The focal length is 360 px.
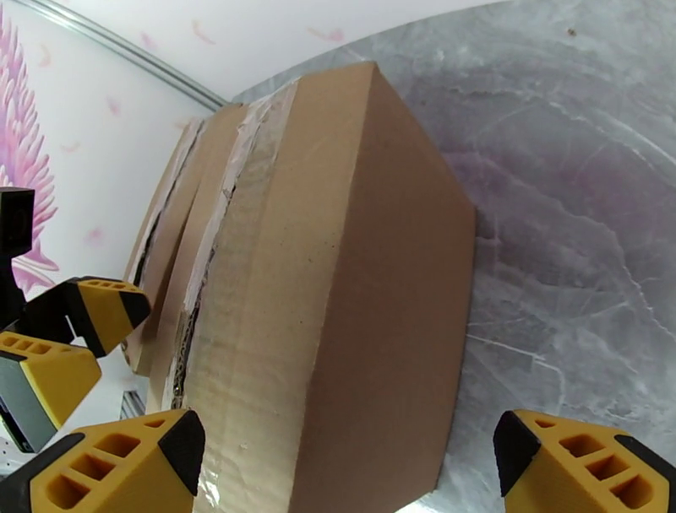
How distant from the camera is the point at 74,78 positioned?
1.691 feet

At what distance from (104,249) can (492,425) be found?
76.9 cm

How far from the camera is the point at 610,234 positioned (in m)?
0.20

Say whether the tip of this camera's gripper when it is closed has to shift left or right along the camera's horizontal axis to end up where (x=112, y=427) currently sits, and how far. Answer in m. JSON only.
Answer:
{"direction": "left", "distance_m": 0.063}

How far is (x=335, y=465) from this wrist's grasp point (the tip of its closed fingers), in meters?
0.05

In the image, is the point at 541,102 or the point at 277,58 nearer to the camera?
the point at 541,102

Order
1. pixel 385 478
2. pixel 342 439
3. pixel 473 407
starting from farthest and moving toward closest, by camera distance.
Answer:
1. pixel 473 407
2. pixel 385 478
3. pixel 342 439

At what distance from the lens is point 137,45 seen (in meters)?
0.58

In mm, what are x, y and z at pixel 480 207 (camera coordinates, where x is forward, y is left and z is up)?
(275, -109, 40)

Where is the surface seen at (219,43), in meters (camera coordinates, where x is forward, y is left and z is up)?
(0.567, 0.249, 0.417)

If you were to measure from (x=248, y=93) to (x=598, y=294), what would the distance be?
2.432 feet

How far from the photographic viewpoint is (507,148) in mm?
274

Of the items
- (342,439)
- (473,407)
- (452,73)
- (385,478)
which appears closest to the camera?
(342,439)

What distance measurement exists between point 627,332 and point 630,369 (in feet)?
0.08

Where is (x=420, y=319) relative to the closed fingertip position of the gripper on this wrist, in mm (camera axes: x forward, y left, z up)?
(95, -37, 16)

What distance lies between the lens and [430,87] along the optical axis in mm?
355

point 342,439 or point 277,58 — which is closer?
point 342,439

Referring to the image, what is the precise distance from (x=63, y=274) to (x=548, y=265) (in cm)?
82.4

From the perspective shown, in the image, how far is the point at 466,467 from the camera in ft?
0.69

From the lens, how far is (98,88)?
0.57m

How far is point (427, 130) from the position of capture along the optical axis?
33.9cm

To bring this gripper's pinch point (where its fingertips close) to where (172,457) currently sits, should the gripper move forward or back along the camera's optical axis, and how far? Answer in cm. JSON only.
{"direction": "back", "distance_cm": 1.8}

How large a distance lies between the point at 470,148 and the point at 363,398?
247mm

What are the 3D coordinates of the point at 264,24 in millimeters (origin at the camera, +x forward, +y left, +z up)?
(500, 142, 398)

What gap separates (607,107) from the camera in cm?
21.6

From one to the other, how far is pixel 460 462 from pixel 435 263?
14.8 cm

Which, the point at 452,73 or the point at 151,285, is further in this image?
the point at 452,73
